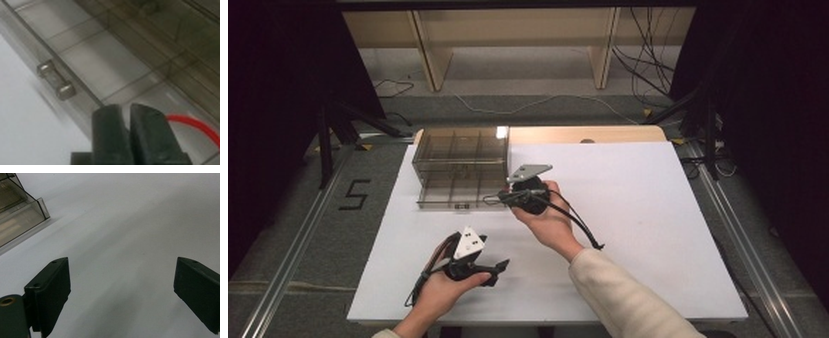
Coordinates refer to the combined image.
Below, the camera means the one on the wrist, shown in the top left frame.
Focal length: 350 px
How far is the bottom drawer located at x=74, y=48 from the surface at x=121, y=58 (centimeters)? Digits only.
4

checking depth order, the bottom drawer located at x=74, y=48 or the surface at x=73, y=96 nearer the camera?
surface at x=73, y=96

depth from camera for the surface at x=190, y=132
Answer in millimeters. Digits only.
228

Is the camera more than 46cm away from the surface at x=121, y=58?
No.

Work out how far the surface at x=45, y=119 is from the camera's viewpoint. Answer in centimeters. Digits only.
24

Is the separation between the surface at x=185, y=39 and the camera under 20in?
Yes.

